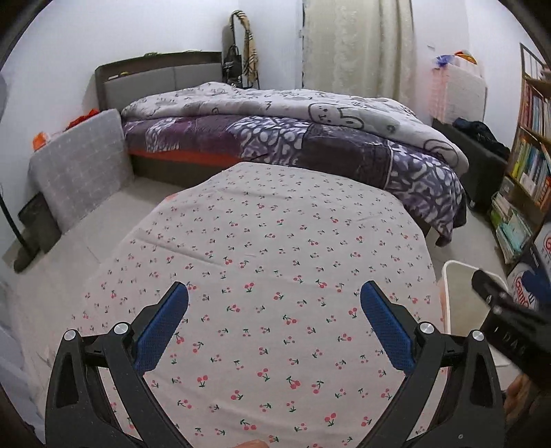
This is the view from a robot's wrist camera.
> Estimate the true distance between the surface at [194, 92] and the surface at [121, 118]. [centimeters]
About 68.1 cm
> Please tell me the depth of the surface at [135, 287] as seen from the camera. [centimeters]
About 29.4 cm
> What's the spatial distance between the surface at [163, 329] and the surface at [348, 112] in centimeters?
About 78.7 cm
> Judging by depth only, is the surface at [213, 154] nearer to the viewer than the surface at [121, 118]? Yes or no?
Yes
> the depth at the surface at [377, 92] in centimeters?
About 191.0 cm
> Estimate the distance that separates the surface at [135, 287] and the surface at [213, 154]. [centimeters]
About 61.6 cm
> Which of the surface at [194, 92] and the surface at [348, 112] is the camera farther from?
The surface at [194, 92]
